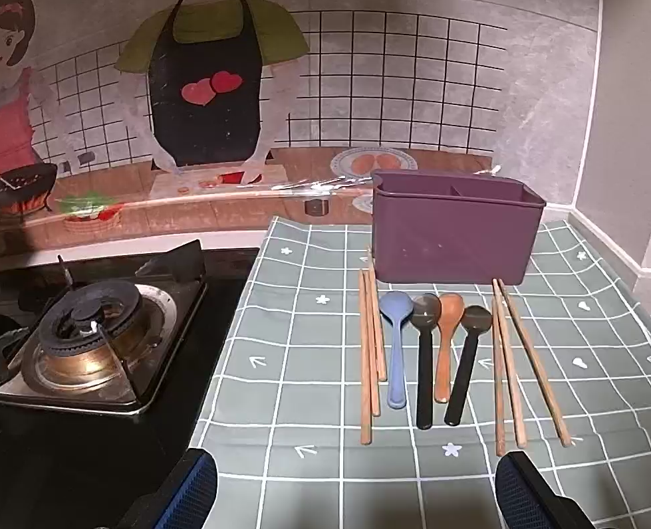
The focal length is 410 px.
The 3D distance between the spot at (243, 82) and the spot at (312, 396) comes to 419 millimeters.
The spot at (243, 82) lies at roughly 509 millimeters from the camera.
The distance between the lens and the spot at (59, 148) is 549 millimeters.
